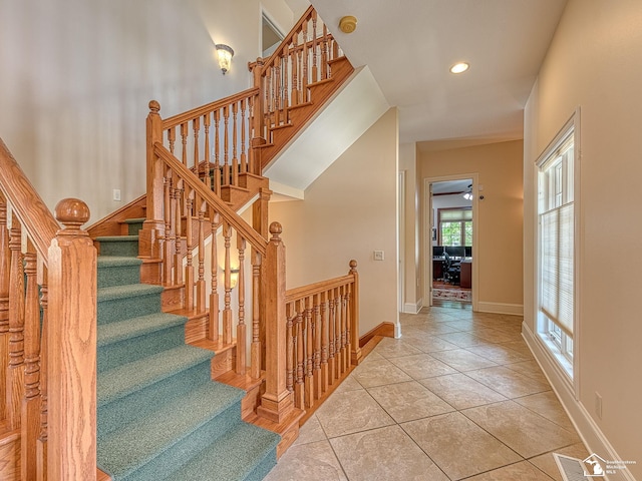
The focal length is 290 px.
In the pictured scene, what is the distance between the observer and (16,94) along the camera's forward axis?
7.13ft

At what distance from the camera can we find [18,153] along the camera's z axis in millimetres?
2191

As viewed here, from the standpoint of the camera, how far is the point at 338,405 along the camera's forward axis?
2088 millimetres

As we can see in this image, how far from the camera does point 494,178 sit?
4.74 meters

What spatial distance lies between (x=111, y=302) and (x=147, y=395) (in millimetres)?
630

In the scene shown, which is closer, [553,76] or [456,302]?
[553,76]

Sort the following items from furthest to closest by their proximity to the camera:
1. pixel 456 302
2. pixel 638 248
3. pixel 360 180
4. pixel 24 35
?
1. pixel 456 302
2. pixel 360 180
3. pixel 24 35
4. pixel 638 248

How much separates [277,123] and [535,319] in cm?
334

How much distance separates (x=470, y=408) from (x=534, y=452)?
1.43 ft

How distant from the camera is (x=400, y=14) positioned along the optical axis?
210 centimetres

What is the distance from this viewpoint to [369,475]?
1.47 meters

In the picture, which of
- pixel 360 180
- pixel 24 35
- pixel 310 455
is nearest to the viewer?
pixel 310 455

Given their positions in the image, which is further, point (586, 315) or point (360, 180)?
point (360, 180)

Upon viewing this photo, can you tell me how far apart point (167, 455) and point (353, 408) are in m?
1.23

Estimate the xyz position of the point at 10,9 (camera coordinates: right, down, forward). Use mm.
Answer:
(-2288, -1704, 2131)

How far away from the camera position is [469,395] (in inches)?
86.1

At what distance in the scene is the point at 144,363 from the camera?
1.57 meters

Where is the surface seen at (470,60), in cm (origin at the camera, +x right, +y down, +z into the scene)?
(136, -163, 262)

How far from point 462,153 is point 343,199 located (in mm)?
2607

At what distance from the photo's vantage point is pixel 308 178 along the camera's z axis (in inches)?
153

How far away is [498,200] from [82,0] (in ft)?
18.6

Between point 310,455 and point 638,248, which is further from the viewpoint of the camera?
point 310,455

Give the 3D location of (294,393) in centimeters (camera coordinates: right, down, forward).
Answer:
(-18, 105, 198)
